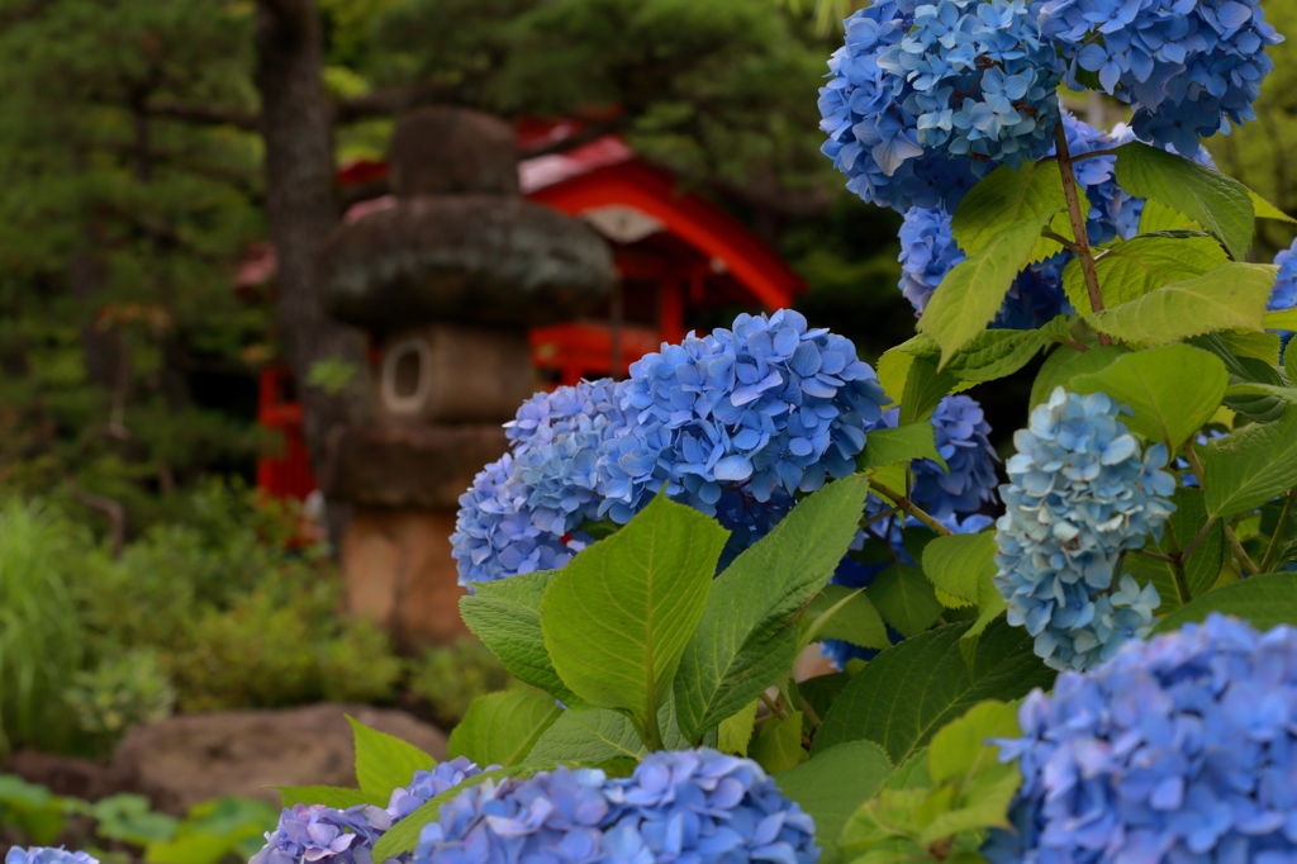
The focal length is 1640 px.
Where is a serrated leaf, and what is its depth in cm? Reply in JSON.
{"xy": [764, 606], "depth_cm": 82.3}
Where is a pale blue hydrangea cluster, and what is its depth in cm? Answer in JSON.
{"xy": [678, 442], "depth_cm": 86.9}
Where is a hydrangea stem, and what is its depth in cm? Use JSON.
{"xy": [1078, 226], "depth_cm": 87.5}
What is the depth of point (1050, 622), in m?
0.793
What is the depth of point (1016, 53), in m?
0.857
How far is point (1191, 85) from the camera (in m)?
0.864
